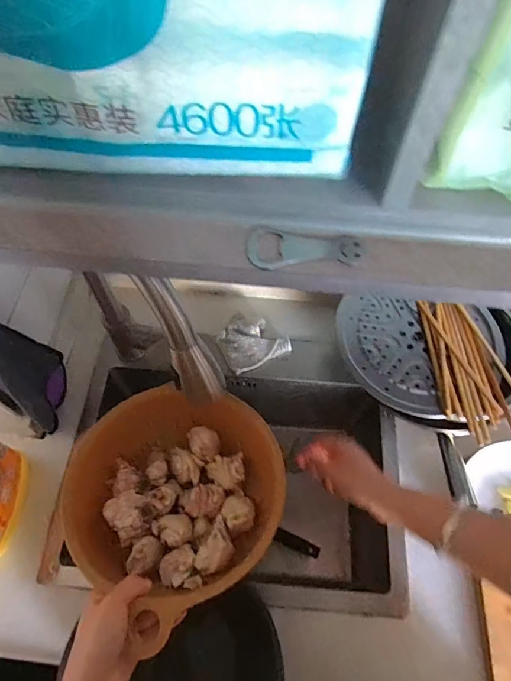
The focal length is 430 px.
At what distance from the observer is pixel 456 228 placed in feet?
0.933

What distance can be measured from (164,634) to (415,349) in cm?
47.8

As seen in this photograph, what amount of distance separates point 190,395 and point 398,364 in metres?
0.318

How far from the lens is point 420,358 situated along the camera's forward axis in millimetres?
629

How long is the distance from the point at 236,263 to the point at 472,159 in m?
0.169

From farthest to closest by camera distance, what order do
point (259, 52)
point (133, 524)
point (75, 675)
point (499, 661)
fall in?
1. point (499, 661)
2. point (133, 524)
3. point (75, 675)
4. point (259, 52)

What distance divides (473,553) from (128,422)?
399 millimetres

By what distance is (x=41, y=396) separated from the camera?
2.063ft

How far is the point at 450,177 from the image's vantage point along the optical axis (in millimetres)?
285

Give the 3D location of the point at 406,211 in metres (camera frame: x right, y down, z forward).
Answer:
(0.100, -0.085, 0.283)

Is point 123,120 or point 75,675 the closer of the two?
point 123,120

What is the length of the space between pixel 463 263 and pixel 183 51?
0.208 meters

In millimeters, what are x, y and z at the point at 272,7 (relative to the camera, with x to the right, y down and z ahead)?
(8, -147, 190)

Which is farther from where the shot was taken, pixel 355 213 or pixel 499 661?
pixel 499 661

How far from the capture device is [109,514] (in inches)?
18.65

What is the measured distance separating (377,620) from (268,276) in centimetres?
53.2

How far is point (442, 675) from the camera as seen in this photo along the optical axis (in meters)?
0.534

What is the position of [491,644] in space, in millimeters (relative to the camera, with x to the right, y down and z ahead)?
(300, 386, 547)

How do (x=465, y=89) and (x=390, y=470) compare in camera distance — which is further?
(x=390, y=470)

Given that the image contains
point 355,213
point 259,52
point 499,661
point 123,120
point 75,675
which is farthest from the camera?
point 499,661

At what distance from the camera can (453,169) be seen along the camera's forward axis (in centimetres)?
28.3

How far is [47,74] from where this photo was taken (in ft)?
0.743

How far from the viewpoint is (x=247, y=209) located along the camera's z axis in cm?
29.7
